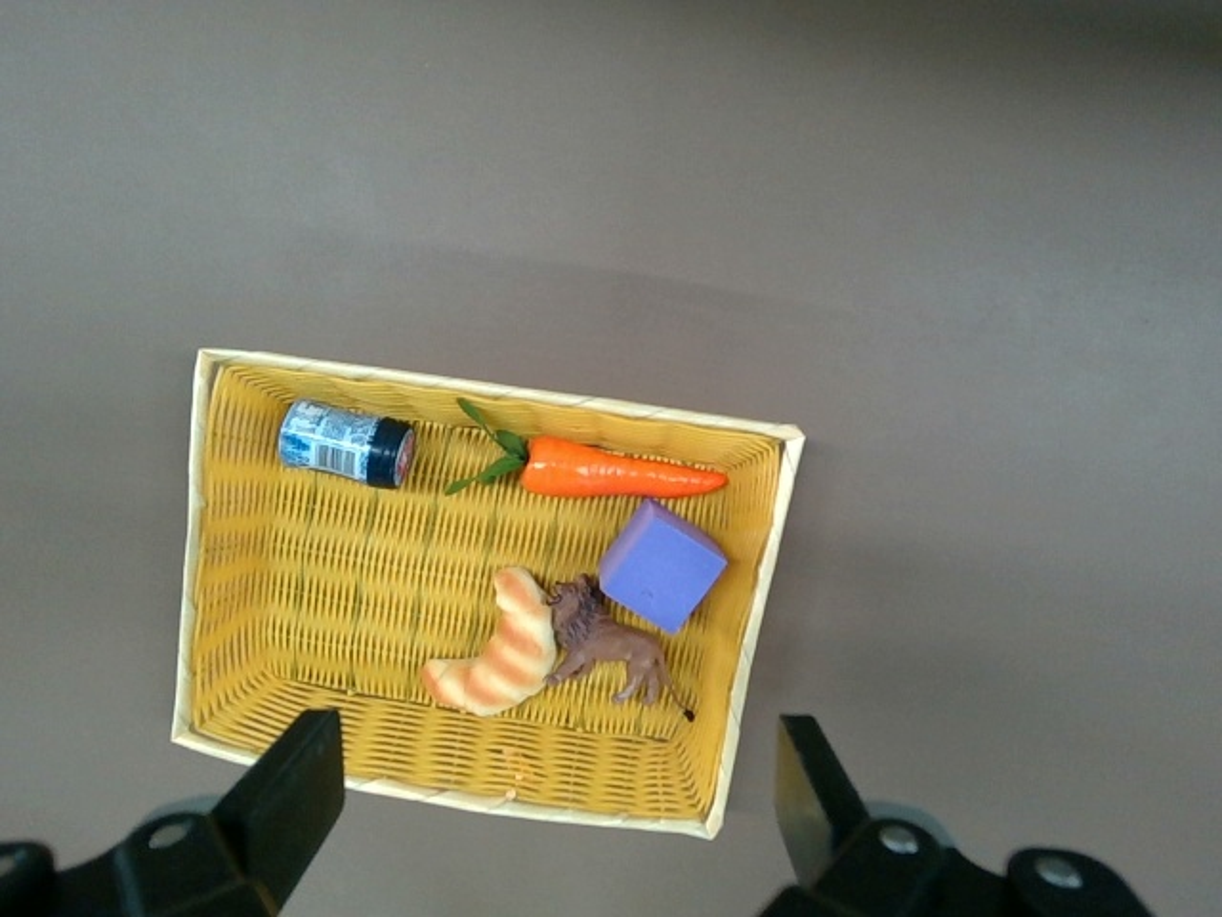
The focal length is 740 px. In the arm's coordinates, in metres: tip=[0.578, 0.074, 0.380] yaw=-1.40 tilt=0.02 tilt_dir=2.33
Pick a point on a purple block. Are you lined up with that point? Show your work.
Purple block: at (663, 566)
Where the gripper would land: (602, 484)
Gap right in the picture ≈ 0.039 m
Gap up in the picture ≈ -0.049 m
Picture right, in the arm's axes = (cos(yaw), sin(yaw)) = (cos(-1.40), sin(-1.40)) = (0.170, -0.985)
Picture up, in the arm's axes = (-sin(yaw), cos(yaw)) = (0.985, 0.170)
Move = gap right × picture right + gap up × picture up = 0.039 × (0.170, -0.985) + (-0.049) × (0.985, 0.170) = (-0.042, -0.047) m
Goal = tip + move = (0.578, 0.074) + (-0.042, -0.047) = (0.536, 0.027) m
Length of the move = √((-0.042)² + (-0.047)²) = 0.063 m
Lined up (within 0.02 m)? 0.063 ≥ 0.02, so no
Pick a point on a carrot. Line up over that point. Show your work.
Carrot: at (621, 469)
Where the gripper would land: (602, 484)
Gap right in the picture ≈ 0.013 m
Gap up in the picture ≈ 0.011 m
Picture right, in the arm's axes = (cos(yaw), sin(yaw)) = (cos(-1.40), sin(-1.40)) = (0.170, -0.985)
Picture up, in the arm's axes = (-sin(yaw), cos(yaw)) = (0.985, 0.170)
Move = gap right × picture right + gap up × picture up = 0.013 × (0.170, -0.985) + 0.011 × (0.985, 0.170) = (0.013, -0.011) m
Goal = tip + move = (0.578, 0.074) + (0.013, -0.011) = (0.591, 0.063) m
Length of the move = √(0.013² + (-0.011)²) = 0.017 m
Lined up before moving (within 0.02 m)? 0.017 < 0.02, so yes
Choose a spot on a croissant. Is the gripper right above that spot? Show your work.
Croissant: at (495, 646)
Where the gripper would land: (602, 484)
Gap right in the picture ≈ -0.079 m
Gap up in the picture ≈ -0.117 m
Picture right, in the arm's axes = (cos(yaw), sin(yaw)) = (cos(-1.40), sin(-1.40)) = (0.170, -0.985)
Picture up, in the arm's axes = (-sin(yaw), cos(yaw)) = (0.985, 0.170)
Move = gap right × picture right + gap up × picture up = -0.079 × (0.170, -0.985) + (-0.117) × (0.985, 0.170) = (-0.129, 0.058) m
Goal = tip + move = (0.578, 0.074) + (-0.129, 0.058) = (0.449, 0.132) m
Length of the move = √((-0.129)² + 0.058²) = 0.141 m
Lined up (within 0.02 m)? 0.141 ≥ 0.02, so no
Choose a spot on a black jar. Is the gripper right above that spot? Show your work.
Black jar: at (346, 440)
Where the gripper would land: (602, 484)
Gap right in the picture ≈ -0.167 m
Gap up in the picture ≈ 0.035 m
Picture right, in the arm's axes = (cos(yaw), sin(yaw)) = (cos(-1.40), sin(-1.40)) = (0.170, -0.985)
Picture up, in the arm's axes = (-sin(yaw), cos(yaw)) = (0.985, 0.170)
Move = gap right × picture right + gap up × picture up = -0.167 × (0.170, -0.985) + 0.035 × (0.985, 0.170) = (0.006, 0.170) m
Goal = tip + move = (0.578, 0.074) + (0.006, 0.170) = (0.584, 0.244) m
Length of the move = √(0.006² + 0.170²) = 0.170 m
Lined up (within 0.02 m)? 0.170 ≥ 0.02, so no
